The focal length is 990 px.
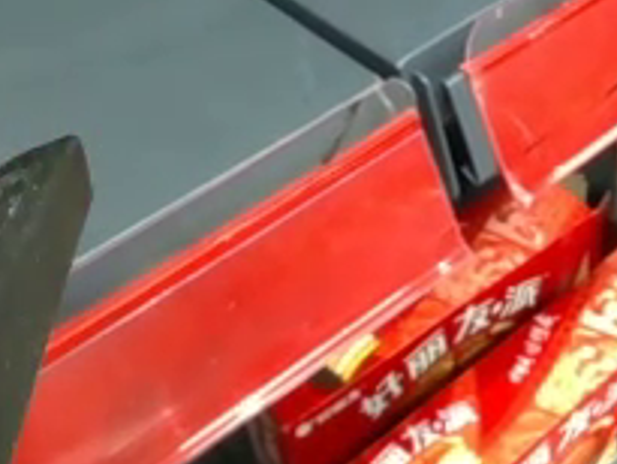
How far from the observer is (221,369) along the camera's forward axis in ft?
0.733

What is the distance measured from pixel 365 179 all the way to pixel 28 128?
0.077m

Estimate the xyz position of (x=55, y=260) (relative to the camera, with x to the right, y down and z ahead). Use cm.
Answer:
(-2.9, 0.3, 11.8)

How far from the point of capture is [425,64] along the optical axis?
0.742ft

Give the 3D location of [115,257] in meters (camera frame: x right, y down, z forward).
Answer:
(-0.039, 0.005, 0.204)

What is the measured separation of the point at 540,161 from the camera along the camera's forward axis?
0.256 metres

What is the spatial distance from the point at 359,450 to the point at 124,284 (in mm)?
388

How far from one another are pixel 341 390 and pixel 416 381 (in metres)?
0.055

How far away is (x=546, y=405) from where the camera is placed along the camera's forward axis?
1.686ft

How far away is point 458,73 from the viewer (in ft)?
0.759

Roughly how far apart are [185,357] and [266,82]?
0.212 ft

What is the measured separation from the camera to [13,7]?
25.8cm

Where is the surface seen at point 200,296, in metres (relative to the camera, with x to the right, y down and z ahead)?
(-0.023, 0.014, 0.215)

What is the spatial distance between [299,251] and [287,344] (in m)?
0.022

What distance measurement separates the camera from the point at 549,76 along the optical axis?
0.248m

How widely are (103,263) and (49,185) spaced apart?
0.090 meters

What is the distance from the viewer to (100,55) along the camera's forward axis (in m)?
0.240

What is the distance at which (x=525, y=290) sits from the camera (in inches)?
23.53
